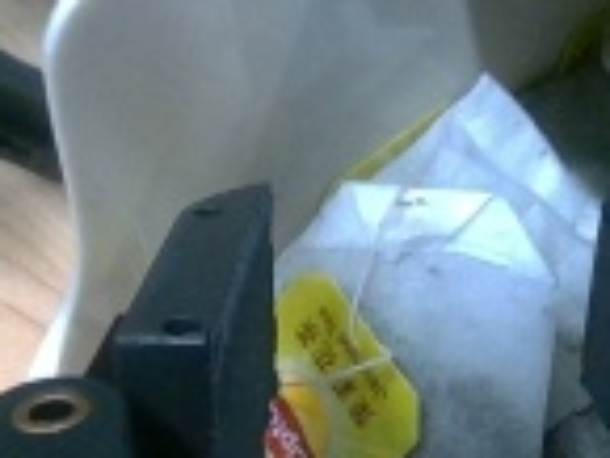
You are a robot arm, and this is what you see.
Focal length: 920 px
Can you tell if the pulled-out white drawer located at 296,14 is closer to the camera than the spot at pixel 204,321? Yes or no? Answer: No
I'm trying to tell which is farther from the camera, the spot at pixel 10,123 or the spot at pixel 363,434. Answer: The spot at pixel 10,123
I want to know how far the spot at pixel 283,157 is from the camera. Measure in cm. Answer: 13.1 cm
